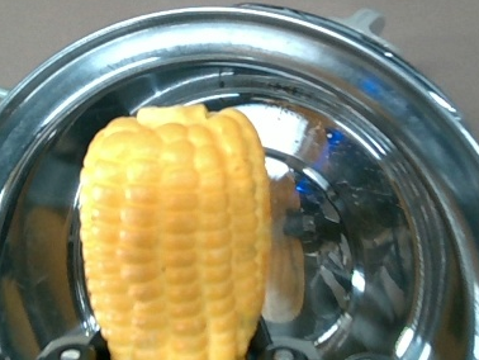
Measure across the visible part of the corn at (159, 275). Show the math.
Real span ≈ 4.4 cm
Edges: (85, 279), (269, 270)
Span in pixels = √((269 - 85)² + (279 - 270)²) = 184 px
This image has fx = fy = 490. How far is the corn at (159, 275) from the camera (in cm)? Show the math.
Distance = focal length × real span / span in pixels = 490 × 4.4 / 184 = 11.7 cm
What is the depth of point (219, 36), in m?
0.188
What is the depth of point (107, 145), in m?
0.112
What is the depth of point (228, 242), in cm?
11.2
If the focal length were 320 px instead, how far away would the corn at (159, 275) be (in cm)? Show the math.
Distance = focal length × real span / span in pixels = 320 × 4.4 / 184 = 7.7 cm
